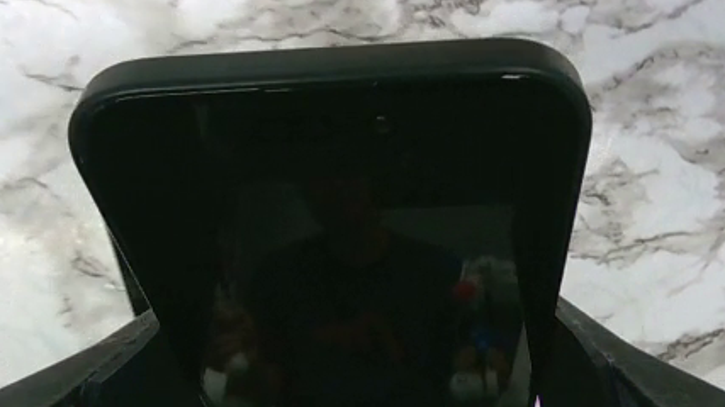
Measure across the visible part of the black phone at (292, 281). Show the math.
Real size ≈ 7.1 cm
Edge pixels: (141, 290), (562, 266)
Size in pixels = sqrt((562 - 141)^2 + (290 - 266)^2) = 422 px
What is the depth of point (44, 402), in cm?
8.6
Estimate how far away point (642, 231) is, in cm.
26.6
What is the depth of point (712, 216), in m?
0.27
